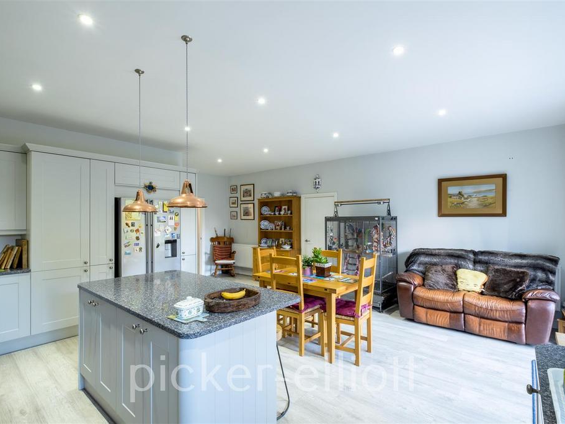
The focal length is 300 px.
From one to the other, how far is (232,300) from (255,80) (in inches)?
72.8

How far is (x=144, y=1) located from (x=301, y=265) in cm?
239

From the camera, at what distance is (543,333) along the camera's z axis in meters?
3.32

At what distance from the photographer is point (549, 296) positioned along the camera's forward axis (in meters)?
3.33

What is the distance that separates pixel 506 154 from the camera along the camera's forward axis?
170 inches

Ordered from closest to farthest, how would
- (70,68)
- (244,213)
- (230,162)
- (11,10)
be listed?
(11,10) → (70,68) → (230,162) → (244,213)

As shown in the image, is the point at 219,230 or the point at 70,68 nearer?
the point at 70,68

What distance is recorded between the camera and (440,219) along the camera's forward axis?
190 inches

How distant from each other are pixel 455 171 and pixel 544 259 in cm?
162

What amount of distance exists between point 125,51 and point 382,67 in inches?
76.6

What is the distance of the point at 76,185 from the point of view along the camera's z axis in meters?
3.61

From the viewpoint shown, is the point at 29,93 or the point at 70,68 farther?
the point at 29,93

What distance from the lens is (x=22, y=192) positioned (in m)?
3.41

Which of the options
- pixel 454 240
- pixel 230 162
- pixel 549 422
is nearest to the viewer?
pixel 549 422

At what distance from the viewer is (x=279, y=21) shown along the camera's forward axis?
71.2 inches

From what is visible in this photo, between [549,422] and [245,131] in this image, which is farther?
[245,131]

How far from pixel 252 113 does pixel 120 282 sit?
2.20 meters

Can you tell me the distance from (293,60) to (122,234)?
311cm

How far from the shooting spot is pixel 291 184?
22.1 feet

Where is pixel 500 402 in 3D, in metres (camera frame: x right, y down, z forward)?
(1.72, 1.51, 2.40)

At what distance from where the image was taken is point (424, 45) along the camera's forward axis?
82.1 inches

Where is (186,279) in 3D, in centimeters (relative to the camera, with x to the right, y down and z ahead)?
(-92, 65, 281)

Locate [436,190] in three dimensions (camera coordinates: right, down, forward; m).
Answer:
(2.47, -0.35, 4.86)
